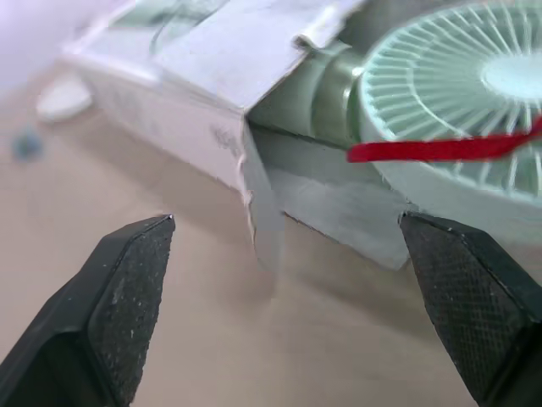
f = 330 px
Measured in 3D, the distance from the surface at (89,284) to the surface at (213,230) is 0.16 m.
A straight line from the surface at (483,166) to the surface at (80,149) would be 0.30 m long.
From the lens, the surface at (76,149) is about 0.29 m away.
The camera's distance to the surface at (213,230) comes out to 0.22 m.
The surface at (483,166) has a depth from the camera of 0.12 m.
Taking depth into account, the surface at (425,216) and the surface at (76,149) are 0.29 m apart.
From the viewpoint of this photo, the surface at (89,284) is 0.06 m away.
